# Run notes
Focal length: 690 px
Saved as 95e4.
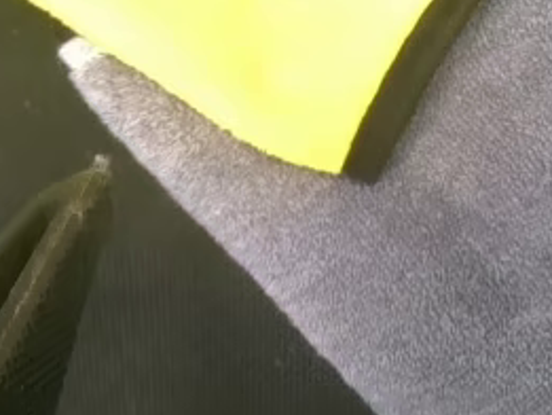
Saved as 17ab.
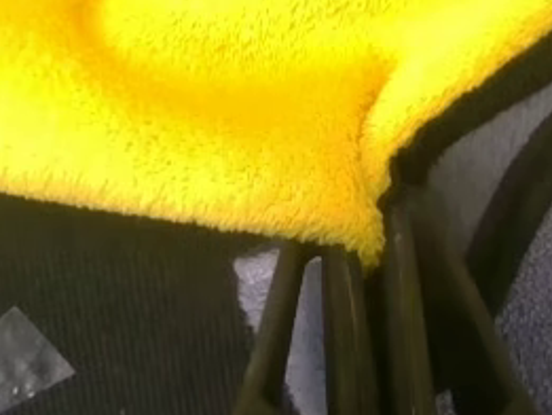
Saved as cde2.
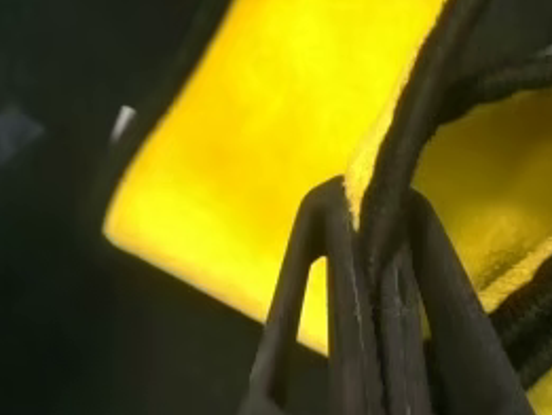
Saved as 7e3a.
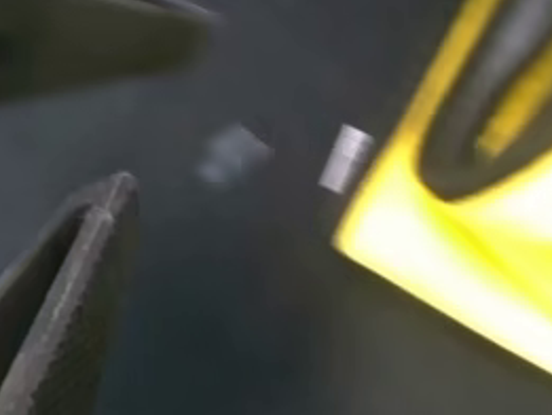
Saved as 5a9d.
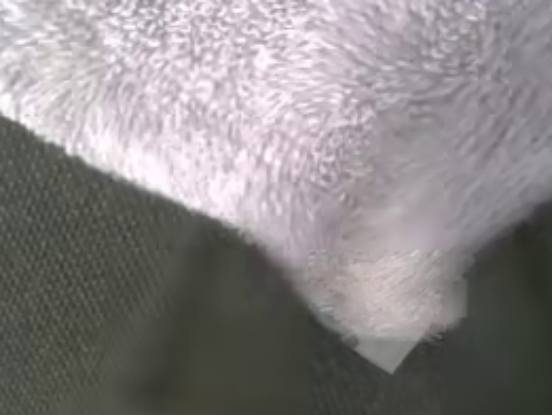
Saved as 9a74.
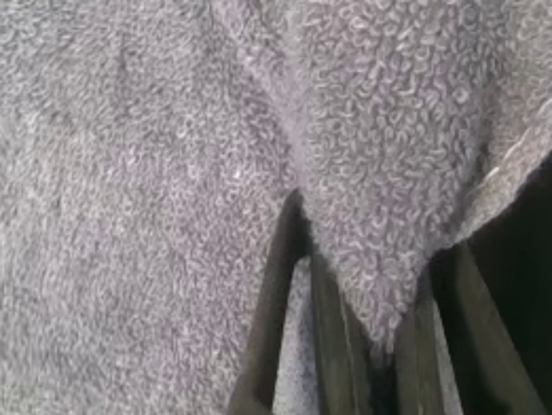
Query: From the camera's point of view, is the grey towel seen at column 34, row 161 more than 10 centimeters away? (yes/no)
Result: Yes
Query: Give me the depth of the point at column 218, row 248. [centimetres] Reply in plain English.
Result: The z-distance from the camera to the point at column 218, row 248 is 14.6 centimeters.
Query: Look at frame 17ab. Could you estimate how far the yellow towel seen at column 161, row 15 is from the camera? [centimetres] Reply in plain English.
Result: Looking through the camera, the yellow towel seen at column 161, row 15 is about 13.2 centimeters away.
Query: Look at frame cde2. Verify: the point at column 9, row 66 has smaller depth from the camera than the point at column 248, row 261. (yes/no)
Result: No
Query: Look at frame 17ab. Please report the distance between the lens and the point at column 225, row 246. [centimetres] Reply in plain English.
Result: From where the picture was taken, the point at column 225, row 246 is about 15.4 centimeters away.
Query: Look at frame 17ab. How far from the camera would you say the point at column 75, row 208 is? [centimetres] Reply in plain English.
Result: The camera is separated from the point at column 75, row 208 by 15.5 centimeters.
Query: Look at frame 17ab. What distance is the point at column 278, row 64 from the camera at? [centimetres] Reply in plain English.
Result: The photo places the point at column 278, row 64 at a depth of 13.2 centimeters.
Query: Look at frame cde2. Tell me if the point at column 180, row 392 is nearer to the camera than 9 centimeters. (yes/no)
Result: No
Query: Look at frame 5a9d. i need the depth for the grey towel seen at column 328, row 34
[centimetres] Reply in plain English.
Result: Measured from the camera, the grey towel seen at column 328, row 34 is 10.2 centimeters away.
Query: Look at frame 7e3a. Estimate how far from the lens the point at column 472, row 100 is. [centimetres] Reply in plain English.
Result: The point at column 472, row 100 is at a depth of 21.1 centimeters.
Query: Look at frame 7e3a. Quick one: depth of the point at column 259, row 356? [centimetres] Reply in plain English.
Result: The z-distance from the camera to the point at column 259, row 356 is 25.1 centimeters.
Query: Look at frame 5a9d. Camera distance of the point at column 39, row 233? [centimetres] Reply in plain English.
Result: The depth of the point at column 39, row 233 is 13.2 centimeters.
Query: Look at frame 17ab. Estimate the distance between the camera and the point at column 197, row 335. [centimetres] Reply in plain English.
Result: Looking through the camera, the point at column 197, row 335 is about 15.7 centimeters away.
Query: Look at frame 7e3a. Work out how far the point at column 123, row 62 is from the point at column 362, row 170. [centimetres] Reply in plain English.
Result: Measured in 3D, the distance from the point at column 123, row 62 to the point at column 362, row 170 is 11.8 centimeters.
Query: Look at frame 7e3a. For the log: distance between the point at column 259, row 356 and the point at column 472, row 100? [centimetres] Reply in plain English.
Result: The direct distance between the point at column 259, row 356 and the point at column 472, row 100 works out to 11.7 centimeters.
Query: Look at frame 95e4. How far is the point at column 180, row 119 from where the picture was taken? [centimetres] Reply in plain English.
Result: By my estimate, the point at column 180, row 119 is 17.9 centimeters from the camera.
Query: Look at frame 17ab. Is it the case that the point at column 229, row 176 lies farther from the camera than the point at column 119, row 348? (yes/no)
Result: No
